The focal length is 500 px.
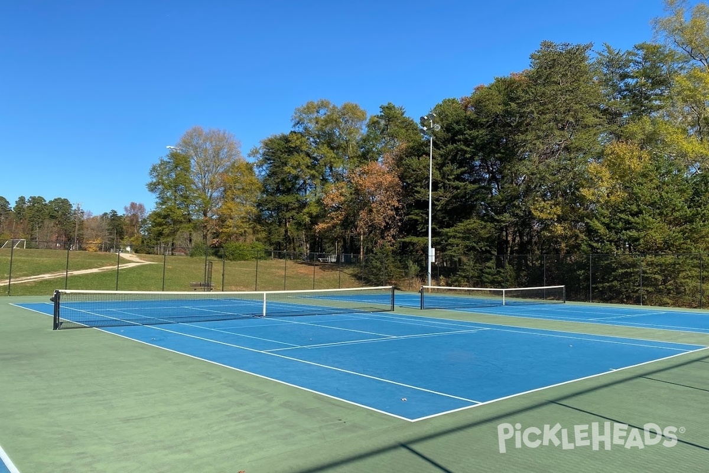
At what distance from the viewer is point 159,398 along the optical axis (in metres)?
6.33

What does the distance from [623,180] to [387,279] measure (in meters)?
17.7

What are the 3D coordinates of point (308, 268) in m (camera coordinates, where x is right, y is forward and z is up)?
(-4.40, 47.31, -3.00)

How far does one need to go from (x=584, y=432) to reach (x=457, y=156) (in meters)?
40.5

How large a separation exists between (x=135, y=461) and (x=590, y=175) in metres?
33.6

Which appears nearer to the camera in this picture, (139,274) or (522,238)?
(139,274)

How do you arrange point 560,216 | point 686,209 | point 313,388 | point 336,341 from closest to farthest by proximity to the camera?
point 313,388, point 336,341, point 686,209, point 560,216

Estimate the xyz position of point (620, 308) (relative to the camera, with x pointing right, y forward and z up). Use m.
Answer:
(13.03, 24.42, -3.51)

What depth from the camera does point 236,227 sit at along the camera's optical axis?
185 ft

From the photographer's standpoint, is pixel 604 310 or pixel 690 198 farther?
pixel 690 198

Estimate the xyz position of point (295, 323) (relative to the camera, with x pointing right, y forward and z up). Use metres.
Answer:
(-1.82, 15.33, -2.68)

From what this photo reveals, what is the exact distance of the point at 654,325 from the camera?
651 inches

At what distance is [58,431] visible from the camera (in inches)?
198

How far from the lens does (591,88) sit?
114ft

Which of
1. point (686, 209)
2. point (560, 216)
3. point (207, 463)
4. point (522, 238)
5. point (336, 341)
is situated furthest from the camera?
point (522, 238)

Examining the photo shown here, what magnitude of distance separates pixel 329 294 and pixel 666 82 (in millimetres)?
30038

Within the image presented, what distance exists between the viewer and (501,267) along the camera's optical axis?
3534 cm

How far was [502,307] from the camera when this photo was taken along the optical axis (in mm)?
23469

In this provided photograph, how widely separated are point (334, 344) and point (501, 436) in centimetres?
647

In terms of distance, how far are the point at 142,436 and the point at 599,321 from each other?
16.5 m

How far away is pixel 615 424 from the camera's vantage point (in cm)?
546

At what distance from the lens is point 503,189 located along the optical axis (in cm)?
3994

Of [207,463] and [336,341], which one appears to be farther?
[336,341]
